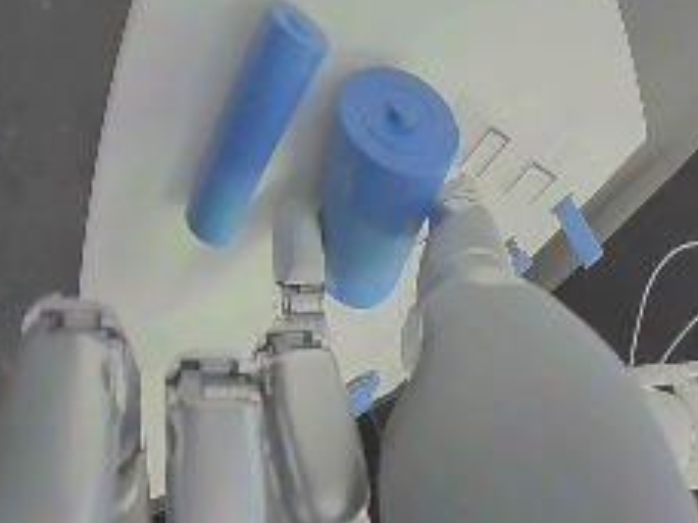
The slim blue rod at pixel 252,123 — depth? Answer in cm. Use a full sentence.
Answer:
Along the camera's viewing axis, the slim blue rod at pixel 252,123 is 7.9 centimetres out.
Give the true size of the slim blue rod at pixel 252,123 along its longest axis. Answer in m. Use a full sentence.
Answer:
Taking its longest dimension, the slim blue rod at pixel 252,123 measures about 0.049 metres.
